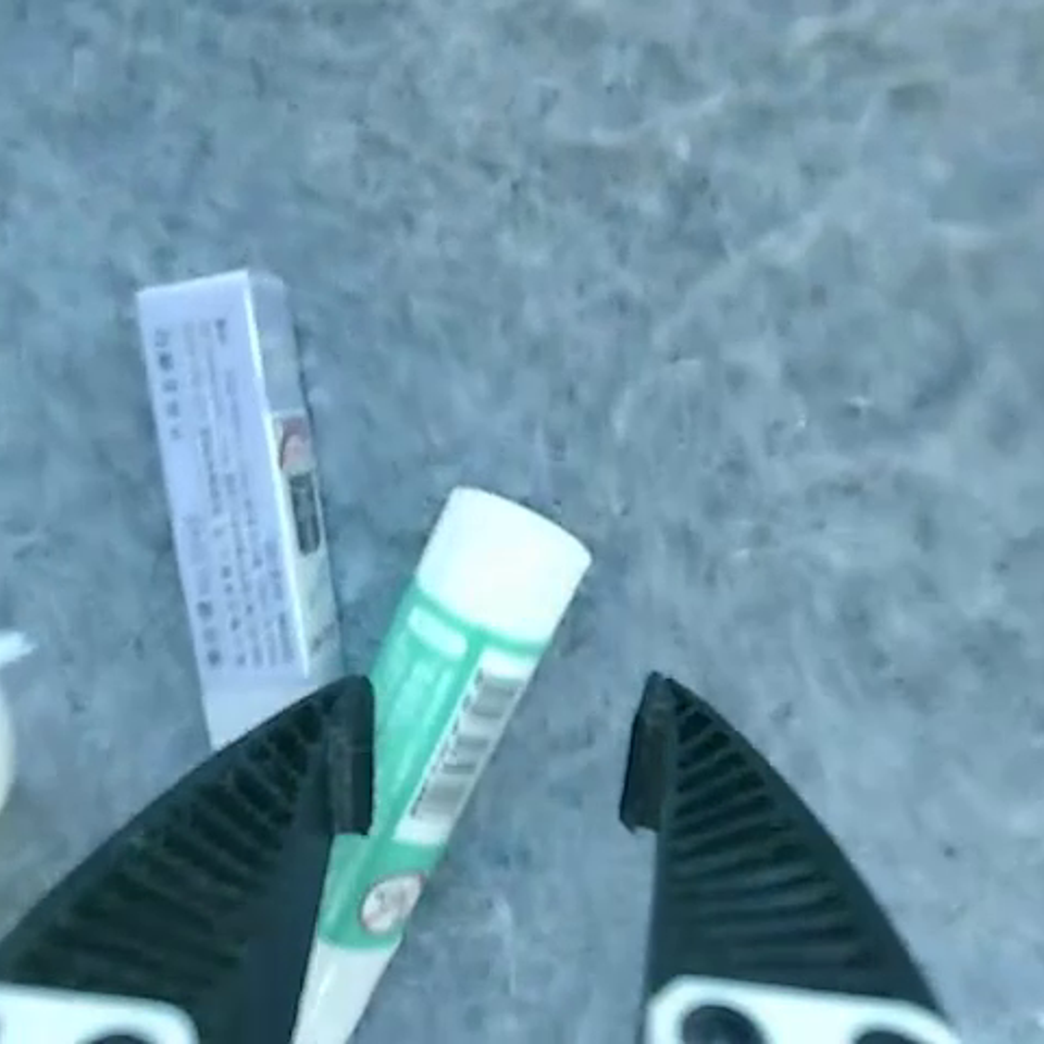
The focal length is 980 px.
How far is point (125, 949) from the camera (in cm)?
8.2
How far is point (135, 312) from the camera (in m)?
0.142
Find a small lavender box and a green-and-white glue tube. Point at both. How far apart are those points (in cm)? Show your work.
Small lavender box: at (238, 512), depth ≈ 12.7 cm
Green-and-white glue tube: at (464, 655), depth ≈ 12.3 cm
Difference in the image plane ≈ 3.4 cm
Depth difference = 12.7 - 12.3 = 0.4 cm
Straight-line distance = sqrt(difference in the image plane^2 + depth difference^2) = sqrt(3.4^2 + 0.4^2) = 3.4 cm
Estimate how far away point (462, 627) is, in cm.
12.2
